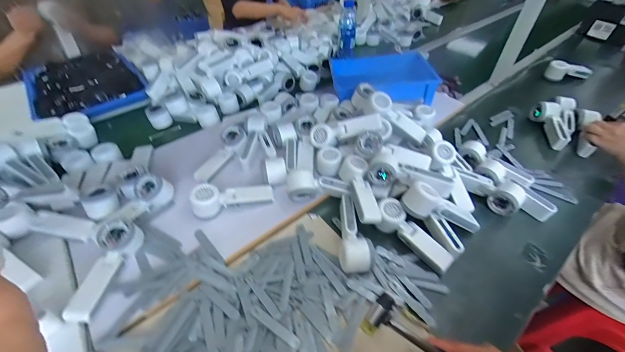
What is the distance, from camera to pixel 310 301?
1.574ft

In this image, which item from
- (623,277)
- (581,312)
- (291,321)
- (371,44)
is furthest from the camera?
(371,44)

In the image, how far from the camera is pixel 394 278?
1.650ft

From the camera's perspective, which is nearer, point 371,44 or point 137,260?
point 137,260

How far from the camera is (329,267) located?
517 millimetres

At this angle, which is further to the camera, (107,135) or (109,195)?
(107,135)

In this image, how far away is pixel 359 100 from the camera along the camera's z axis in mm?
754

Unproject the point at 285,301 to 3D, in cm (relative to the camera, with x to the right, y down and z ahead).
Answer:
(-4.5, 21.1, 47.0)

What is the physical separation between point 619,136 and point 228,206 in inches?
34.57

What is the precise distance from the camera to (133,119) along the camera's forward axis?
85.6cm

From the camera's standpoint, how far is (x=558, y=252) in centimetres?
53.3

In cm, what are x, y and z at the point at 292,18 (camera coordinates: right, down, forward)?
(-9.8, -75.1, 133.1)

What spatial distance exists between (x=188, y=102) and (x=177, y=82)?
126mm

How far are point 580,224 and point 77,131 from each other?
120.3cm

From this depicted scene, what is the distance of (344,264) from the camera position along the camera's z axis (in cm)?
50.7

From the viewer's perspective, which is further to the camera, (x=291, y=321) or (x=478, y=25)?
(x=478, y=25)

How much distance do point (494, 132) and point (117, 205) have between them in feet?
3.184

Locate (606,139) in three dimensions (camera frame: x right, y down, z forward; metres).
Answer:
(0.675, -0.085, 0.640)

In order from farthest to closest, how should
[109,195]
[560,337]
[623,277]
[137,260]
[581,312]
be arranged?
[560,337], [581,312], [623,277], [109,195], [137,260]

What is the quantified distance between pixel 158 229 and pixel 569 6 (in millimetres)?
2400

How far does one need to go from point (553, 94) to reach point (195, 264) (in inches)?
48.04

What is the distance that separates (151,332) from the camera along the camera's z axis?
44.2 centimetres

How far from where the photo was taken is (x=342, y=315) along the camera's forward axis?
1.528 feet
